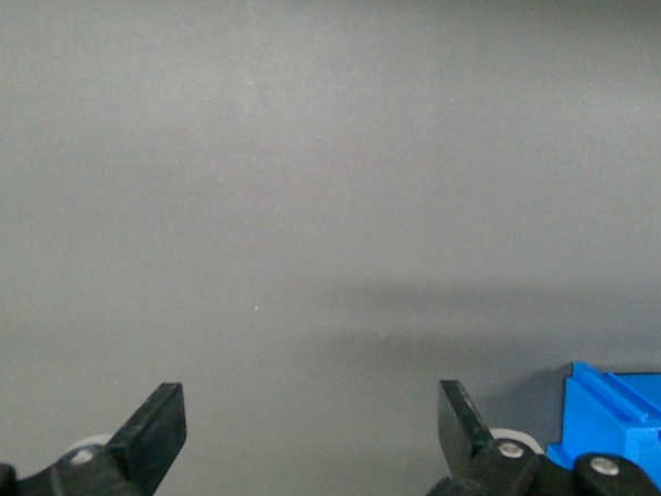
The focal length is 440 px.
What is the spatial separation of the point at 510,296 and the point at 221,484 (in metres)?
0.446

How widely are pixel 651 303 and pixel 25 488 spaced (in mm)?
639

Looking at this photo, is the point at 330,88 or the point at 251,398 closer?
the point at 330,88

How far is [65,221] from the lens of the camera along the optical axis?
521 mm

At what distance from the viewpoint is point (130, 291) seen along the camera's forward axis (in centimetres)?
53.4

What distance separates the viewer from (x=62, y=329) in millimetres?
542

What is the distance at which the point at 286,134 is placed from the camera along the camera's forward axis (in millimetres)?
504

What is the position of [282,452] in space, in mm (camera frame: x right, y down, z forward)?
(-63, 267, 566)

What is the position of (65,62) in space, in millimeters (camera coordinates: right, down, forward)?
(-299, -210, 492)

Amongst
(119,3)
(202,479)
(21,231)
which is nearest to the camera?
(119,3)

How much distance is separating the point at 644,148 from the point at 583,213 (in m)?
0.104

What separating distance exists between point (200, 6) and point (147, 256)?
11.52 inches

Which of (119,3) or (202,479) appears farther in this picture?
(202,479)

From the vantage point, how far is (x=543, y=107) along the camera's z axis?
1.626 ft

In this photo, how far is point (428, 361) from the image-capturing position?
54.5 centimetres

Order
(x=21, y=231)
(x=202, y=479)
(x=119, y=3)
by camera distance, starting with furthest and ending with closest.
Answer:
(x=202, y=479) → (x=21, y=231) → (x=119, y=3)

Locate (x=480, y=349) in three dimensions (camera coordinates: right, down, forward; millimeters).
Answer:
(189, 128, 542)

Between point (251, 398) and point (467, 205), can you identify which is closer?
point (467, 205)

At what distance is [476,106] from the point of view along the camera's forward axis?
0.496m

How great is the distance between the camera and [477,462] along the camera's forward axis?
10.2 cm

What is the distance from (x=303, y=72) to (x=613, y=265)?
44.0 cm

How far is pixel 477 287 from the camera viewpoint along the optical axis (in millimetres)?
530

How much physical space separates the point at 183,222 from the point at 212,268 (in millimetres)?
65
